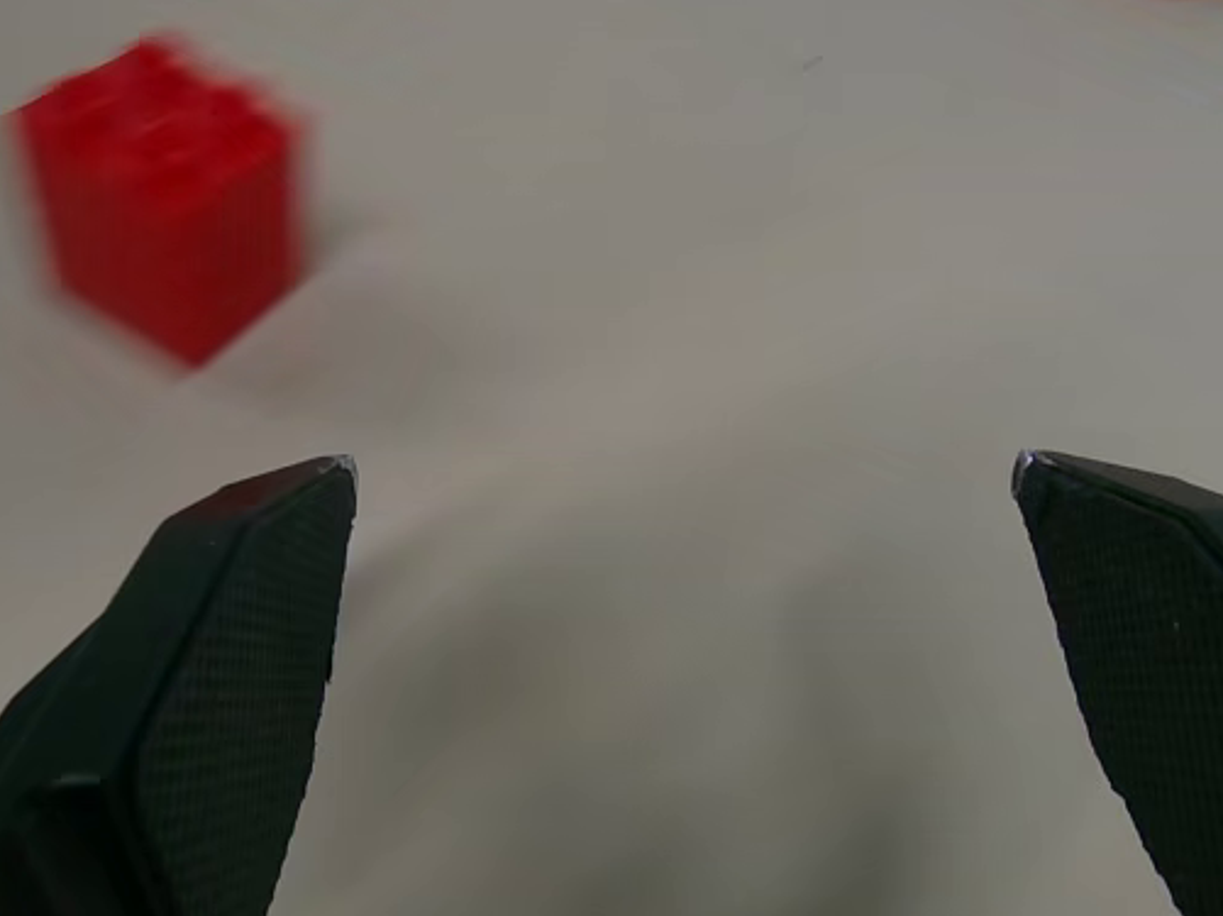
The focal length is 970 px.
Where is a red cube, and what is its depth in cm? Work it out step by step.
Location: (159, 196)
Endpoints: (66, 78), (267, 308)
Size in pixels = √((267 - 66)² + (308 - 78)²) = 305 px
Real size ≈ 4.6 cm
Distance = focal length · real size / size in pixels = 970 · 4.6 / 305 = 14.6 cm
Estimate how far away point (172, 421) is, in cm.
15.4
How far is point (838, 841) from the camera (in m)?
0.123
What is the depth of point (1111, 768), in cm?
8.4
